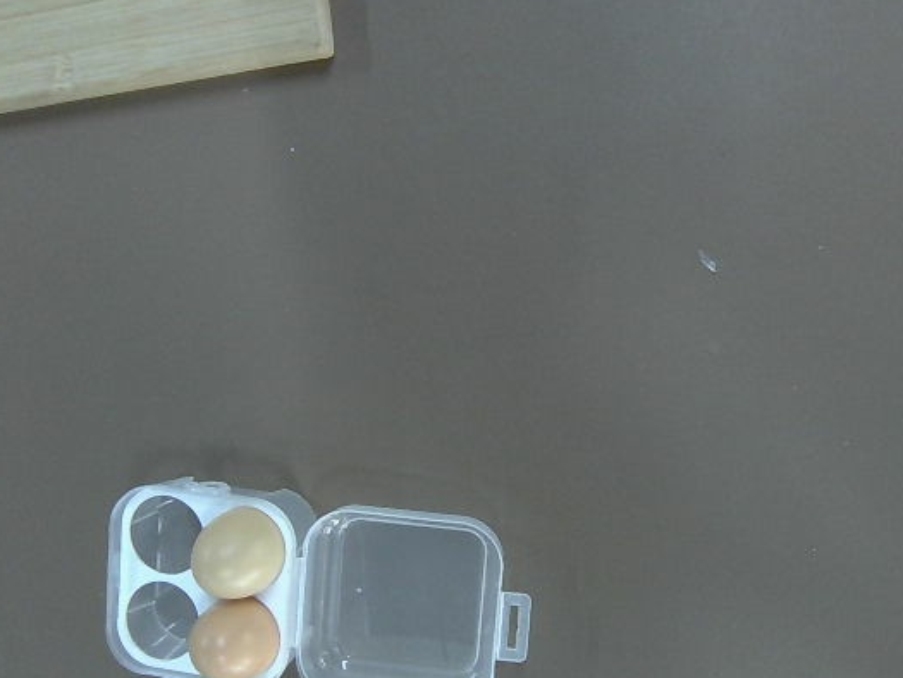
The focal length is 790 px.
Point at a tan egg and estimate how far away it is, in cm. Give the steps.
Position in the image: (239, 546)
Opposite edges: (193, 553), (284, 553)
Apparent size = 284 - 193 = 91 px
Actual size ≈ 4.2 cm
Depth = focal length * actual size / apparent size = 790 * 4.2 / 91 = 36.5 cm
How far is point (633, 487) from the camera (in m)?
0.405
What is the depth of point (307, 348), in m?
0.424
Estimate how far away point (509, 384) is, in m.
0.409
